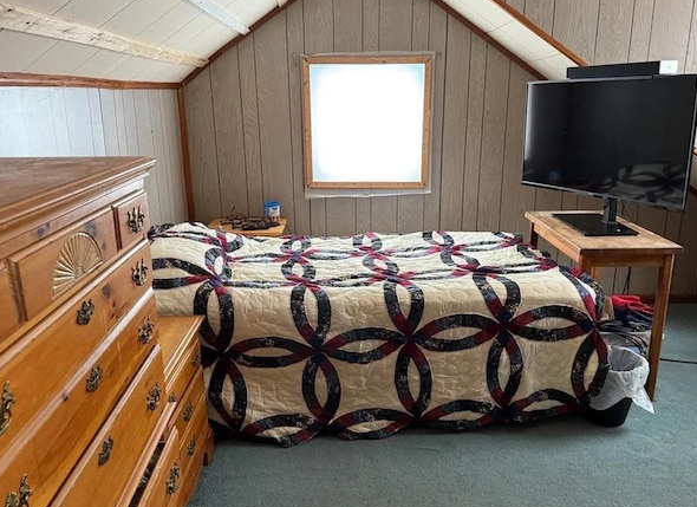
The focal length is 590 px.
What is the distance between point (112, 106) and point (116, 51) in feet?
1.48

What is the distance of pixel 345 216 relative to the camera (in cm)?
406

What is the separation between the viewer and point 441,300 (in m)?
2.37

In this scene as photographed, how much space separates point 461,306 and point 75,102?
5.61ft

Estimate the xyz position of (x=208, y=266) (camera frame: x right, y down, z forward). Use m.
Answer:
(-0.58, 0.05, 2.43)

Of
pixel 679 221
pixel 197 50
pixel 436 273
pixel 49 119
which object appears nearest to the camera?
pixel 49 119

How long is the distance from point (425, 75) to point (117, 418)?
3136mm

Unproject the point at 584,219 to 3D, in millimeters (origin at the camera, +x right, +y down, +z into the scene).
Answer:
(1214, -176, 3070)

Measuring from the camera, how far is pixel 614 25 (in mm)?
2954

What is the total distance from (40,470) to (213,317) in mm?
1394

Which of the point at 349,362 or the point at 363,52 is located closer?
the point at 349,362

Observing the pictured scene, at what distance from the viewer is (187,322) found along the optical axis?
2.19 meters

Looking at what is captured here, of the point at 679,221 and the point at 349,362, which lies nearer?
the point at 349,362

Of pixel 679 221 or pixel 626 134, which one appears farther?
pixel 679 221

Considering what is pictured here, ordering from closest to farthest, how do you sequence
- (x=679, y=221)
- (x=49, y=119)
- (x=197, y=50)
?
1. (x=49, y=119)
2. (x=197, y=50)
3. (x=679, y=221)

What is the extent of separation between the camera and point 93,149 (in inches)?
96.5

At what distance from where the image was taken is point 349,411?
2.39m

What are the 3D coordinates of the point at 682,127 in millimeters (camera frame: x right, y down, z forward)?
(1363, -516, 2443)

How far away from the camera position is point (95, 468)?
1.09 m

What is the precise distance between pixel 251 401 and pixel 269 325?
0.32 meters

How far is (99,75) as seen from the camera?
243 cm

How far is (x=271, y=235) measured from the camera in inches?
142

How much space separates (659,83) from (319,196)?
7.05 ft
